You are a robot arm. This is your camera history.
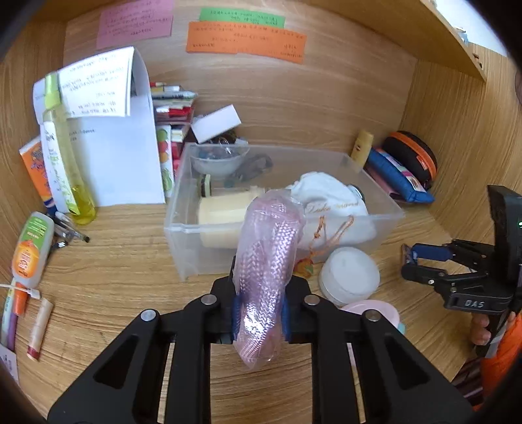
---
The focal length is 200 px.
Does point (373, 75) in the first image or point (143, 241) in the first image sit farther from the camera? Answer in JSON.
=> {"answer": "point (373, 75) in the first image"}
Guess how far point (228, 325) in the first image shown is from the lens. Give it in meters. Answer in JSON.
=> {"answer_m": 0.069}
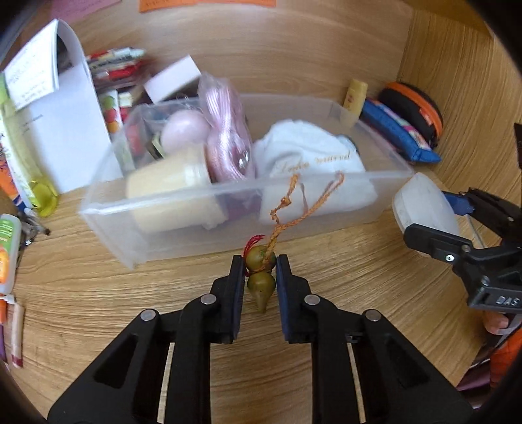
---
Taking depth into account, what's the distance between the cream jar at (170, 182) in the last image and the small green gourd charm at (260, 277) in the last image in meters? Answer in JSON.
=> {"answer_m": 0.085}
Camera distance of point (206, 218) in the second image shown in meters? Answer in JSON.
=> {"answer_m": 0.119}
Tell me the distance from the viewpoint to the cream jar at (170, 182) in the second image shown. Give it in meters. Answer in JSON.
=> {"answer_m": 0.124}
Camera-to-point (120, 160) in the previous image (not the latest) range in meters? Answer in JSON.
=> {"answer_m": 0.214}
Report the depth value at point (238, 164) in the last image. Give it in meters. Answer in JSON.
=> {"answer_m": 0.144}
